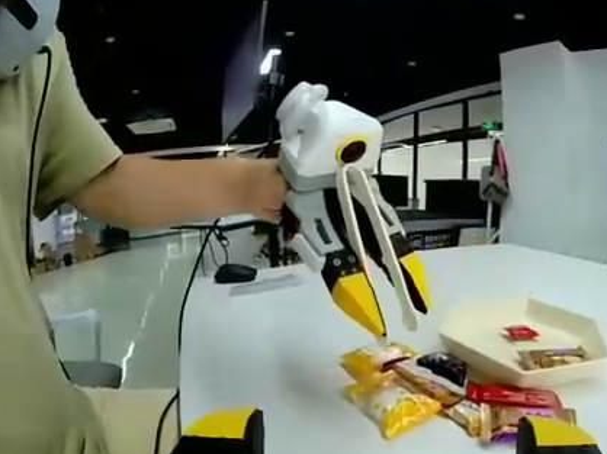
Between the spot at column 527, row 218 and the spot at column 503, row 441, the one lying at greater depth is the spot at column 527, row 218.
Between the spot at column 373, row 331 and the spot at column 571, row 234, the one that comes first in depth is the spot at column 373, row 331.
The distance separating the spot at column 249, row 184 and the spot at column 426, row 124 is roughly 437 centimeters.
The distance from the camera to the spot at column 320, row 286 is 59 centimeters.
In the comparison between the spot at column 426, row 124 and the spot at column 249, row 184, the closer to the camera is the spot at column 249, row 184.
